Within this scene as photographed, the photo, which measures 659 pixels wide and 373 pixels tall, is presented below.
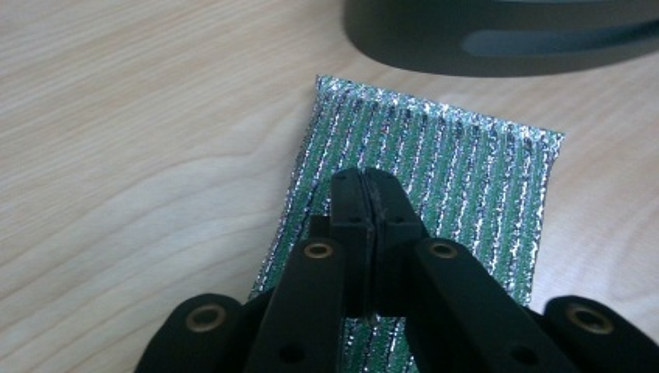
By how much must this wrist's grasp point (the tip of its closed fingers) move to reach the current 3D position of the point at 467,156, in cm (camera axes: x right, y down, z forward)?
(3.8, -1.3, 0.5)

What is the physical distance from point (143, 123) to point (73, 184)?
35 mm

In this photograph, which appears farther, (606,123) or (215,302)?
(606,123)

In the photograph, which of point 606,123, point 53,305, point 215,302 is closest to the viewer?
point 215,302

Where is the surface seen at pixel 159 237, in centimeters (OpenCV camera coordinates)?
(-6.3, 1.9, 12.5)

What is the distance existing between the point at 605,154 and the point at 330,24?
0.128 m

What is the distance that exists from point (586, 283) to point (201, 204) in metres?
0.144

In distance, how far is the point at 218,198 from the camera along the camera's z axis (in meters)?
0.130

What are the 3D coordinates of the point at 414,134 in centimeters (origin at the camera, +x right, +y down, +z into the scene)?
(3.0, -1.9, 12.1)

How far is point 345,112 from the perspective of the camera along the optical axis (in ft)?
0.412

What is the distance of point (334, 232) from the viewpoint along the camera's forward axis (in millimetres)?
81

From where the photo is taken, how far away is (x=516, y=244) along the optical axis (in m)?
0.121

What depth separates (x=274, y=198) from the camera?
12.9 cm

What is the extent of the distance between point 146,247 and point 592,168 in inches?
6.87

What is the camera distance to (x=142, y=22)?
155mm

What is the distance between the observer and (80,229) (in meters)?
0.126

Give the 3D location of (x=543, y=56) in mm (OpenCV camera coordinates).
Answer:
(85, -52, 133)

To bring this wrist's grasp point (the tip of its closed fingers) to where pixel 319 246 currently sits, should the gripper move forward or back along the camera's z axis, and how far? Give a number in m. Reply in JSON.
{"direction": "back", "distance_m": 0.035}

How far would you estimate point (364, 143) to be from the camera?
12.0cm

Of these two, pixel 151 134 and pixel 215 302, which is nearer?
pixel 215 302

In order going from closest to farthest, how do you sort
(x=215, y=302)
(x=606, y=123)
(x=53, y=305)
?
(x=215, y=302)
(x=53, y=305)
(x=606, y=123)

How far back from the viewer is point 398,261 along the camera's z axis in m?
0.080

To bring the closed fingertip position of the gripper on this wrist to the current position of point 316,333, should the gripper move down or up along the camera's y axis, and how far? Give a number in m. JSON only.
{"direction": "down", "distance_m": 0.021}

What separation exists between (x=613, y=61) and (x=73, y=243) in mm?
230

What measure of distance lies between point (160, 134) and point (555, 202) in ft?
0.520

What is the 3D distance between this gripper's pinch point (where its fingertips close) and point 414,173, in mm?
20

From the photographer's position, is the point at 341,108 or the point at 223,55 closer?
the point at 341,108
